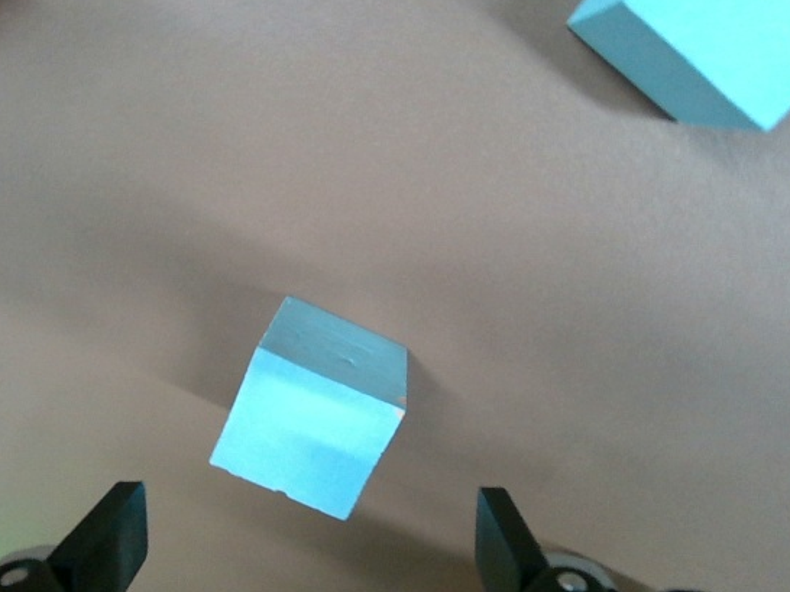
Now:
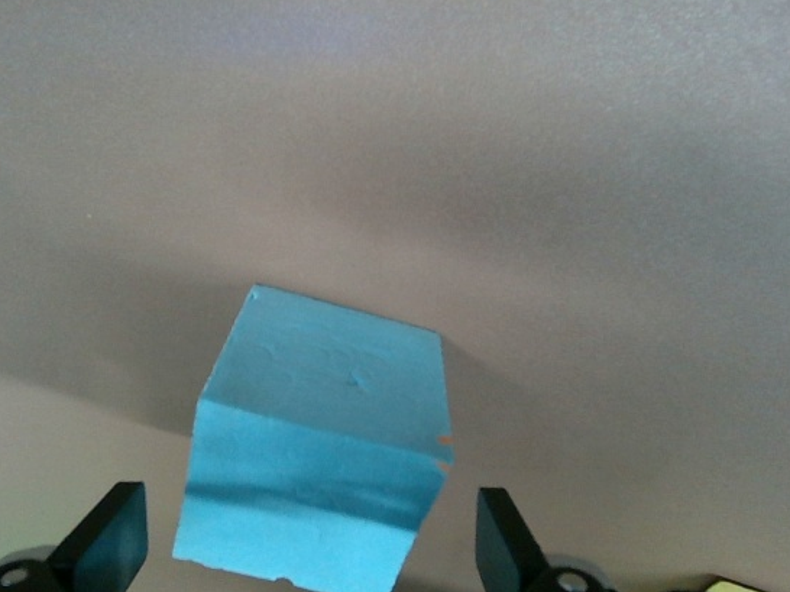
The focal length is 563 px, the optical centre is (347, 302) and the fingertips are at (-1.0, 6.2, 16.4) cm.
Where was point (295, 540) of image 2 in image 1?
[295, 460]
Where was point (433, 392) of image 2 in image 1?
[398, 376]
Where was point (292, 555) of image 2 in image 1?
[291, 471]
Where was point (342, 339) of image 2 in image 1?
[343, 337]
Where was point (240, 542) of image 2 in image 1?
[259, 456]
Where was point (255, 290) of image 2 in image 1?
[288, 298]
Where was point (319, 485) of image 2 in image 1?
[318, 419]
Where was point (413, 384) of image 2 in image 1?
[386, 369]
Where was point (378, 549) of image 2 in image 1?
[349, 472]
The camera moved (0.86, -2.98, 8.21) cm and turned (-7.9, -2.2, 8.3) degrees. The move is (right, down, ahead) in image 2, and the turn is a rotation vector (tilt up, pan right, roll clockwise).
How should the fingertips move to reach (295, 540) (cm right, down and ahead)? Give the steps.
Match in image 1: (295, 460)
Lens distortion: small
Corrected for the turn = (295, 460) rotated by (7.9, 2.2, -8.3) degrees = (335, 383)
Parallax in y = 383 - 540 = -157 px
Pixels from centre = 383 - 302 = 81 px
Depth = (focal length * move down - pixels from centre * move ahead) / parallax = (563 * (-2.98) - 81 * 8.21) / (-157) = (-1677.74 - 665.01) / (-157) = -2342.75 / (-157) = 14.9 cm
Right of the camera = (x - centre x) * depth / focal length = (295 - 347) * 14.9 / 563 = -1.4 cm
Down from the camera = (y - centre y) * depth / focal length = (540 - 302) * 14.9 / 563 = 6.3 cm
Offset = (right, down, depth) - fingertips = (-1.4, 6.3, 14.9) - (-1.0, 6.2, 16.4) = (-0.4, 0.1, -1.5) cm
Between the fingers? yes
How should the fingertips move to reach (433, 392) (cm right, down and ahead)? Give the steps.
Match in image 1: (398, 376)
Lens distortion: small
Corrected for the turn = (398, 376) rotated by (7.9, 2.2, -8.3) degrees = (424, 289)
Parallax in y = 289 - 392 = -103 px
Pixels from centre = 289 - 302 = -13 px
Depth = (focal length * move down - pixels from centre * move ahead) / parallax = (563 * (-2.98) - (-13) * 8.21) / (-103) = (-1677.74 - (-106.73)) / (-103) = -1571.01 / (-103) = 15.3 cm
Right of the camera = (x - centre x) * depth / focal length = (433 - 347) * 15.3 / 563 = 2.3 cm
Down from the camera = (y - centre y) * depth / focal length = (392 - 302) * 15.3 / 563 = 2.4 cm
Offset = (right, down, depth) - fingertips = (2.3, 2.4, 15.3) - (-1.0, 6.2, 16.4) = (3.3, -3.8, -1.1) cm
Between the fingers? no
